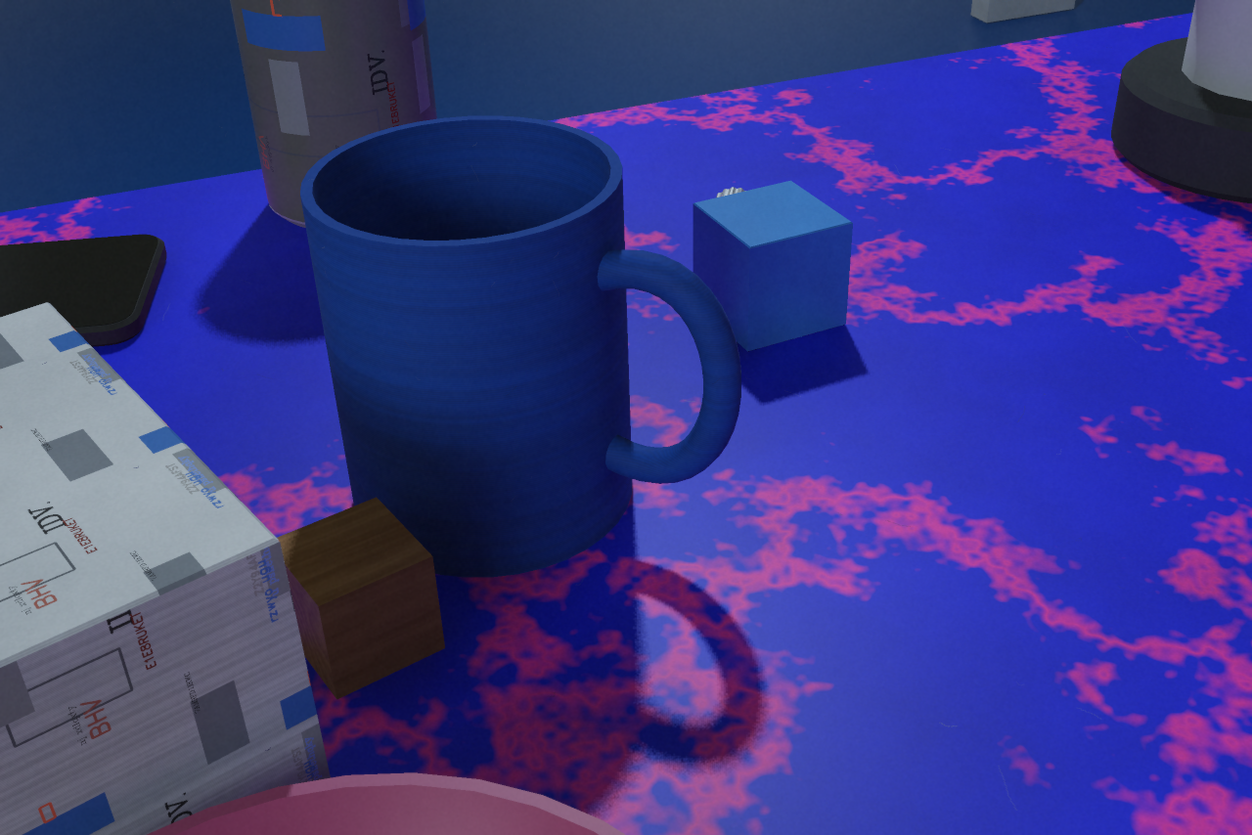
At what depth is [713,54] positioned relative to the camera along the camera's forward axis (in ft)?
10.15

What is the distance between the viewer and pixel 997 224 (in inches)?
21.42

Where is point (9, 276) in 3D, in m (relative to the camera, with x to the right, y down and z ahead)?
(-0.231, -0.053, 0.512)

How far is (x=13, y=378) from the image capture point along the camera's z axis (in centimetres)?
30.9

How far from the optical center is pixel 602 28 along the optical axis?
326.9cm

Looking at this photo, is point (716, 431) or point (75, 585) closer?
point (75, 585)

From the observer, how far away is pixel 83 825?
25.7cm

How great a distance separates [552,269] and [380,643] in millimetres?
101

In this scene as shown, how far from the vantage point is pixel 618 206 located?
1.135 ft

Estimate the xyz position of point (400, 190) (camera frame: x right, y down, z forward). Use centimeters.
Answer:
(-6.4, -6.4, 38.6)

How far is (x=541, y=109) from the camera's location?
283.9 centimetres

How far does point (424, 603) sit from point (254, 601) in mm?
81

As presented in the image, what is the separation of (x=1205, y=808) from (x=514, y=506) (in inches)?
7.03

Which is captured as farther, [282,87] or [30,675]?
[282,87]

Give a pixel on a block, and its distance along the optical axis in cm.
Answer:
(362,595), 32.5 cm

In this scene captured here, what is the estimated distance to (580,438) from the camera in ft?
1.18

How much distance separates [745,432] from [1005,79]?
0.34 meters

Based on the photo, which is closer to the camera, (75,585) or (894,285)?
(75,585)
